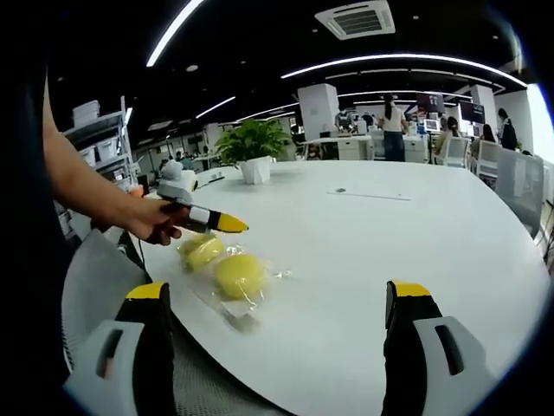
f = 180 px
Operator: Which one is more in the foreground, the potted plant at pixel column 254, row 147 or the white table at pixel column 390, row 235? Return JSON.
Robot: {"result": "white table"}
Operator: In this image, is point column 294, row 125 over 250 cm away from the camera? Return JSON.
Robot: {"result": true}
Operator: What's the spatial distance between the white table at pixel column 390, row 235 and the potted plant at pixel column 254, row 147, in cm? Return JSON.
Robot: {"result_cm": 68.1}
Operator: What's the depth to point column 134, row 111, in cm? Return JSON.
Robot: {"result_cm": 314.4}
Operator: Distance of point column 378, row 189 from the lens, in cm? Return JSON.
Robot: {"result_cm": 56.5}
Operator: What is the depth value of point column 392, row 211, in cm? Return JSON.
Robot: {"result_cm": 40.8}
